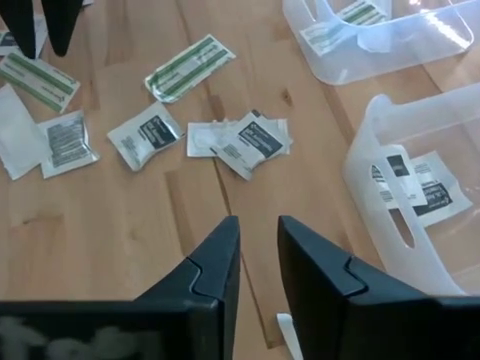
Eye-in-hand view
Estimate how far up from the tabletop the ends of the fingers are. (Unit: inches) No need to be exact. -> I'd estimate 6 inches.
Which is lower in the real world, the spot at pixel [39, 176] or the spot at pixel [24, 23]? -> It's the spot at pixel [39, 176].
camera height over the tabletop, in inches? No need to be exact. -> The camera is at 10 inches.
